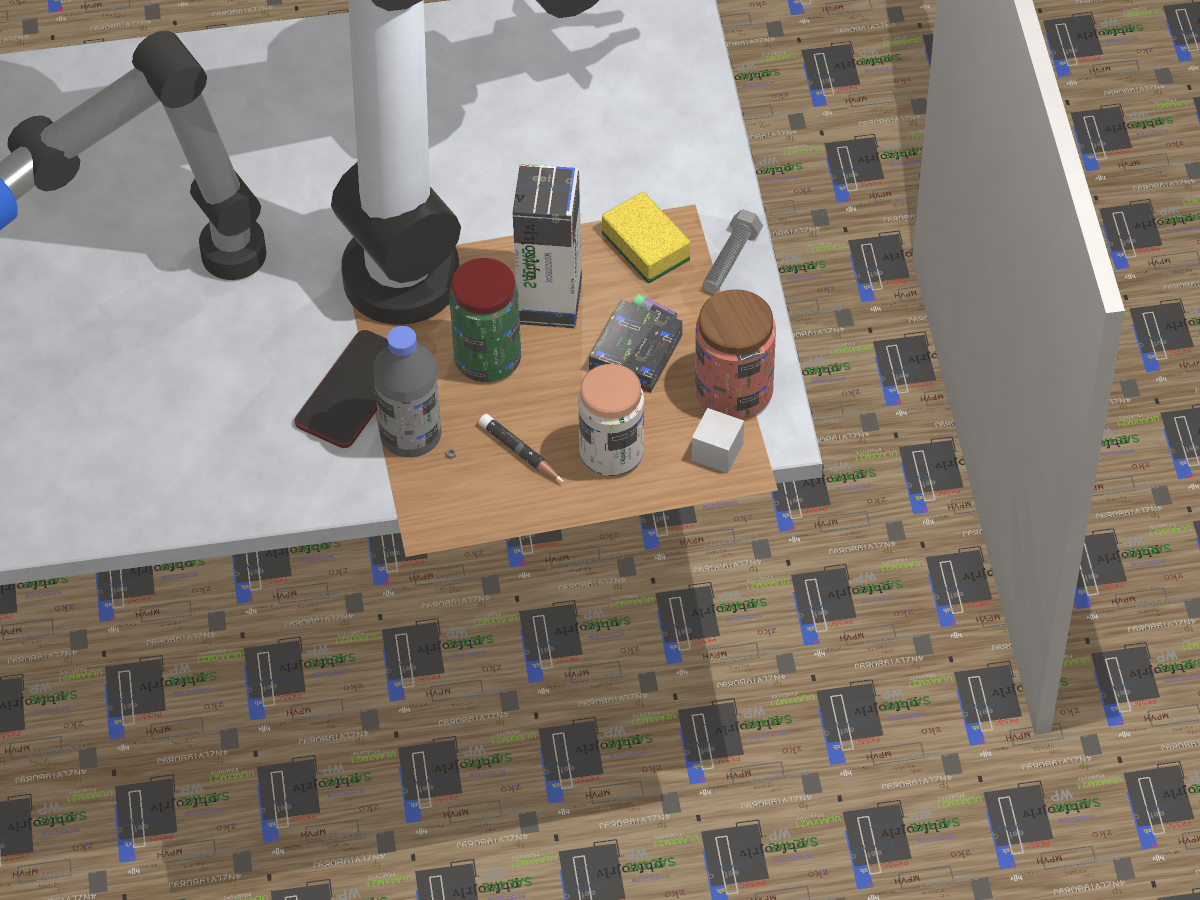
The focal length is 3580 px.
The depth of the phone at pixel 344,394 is 3.91 m.
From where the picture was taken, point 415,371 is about 3.77 m away.
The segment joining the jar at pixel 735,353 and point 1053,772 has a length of 0.85 m.
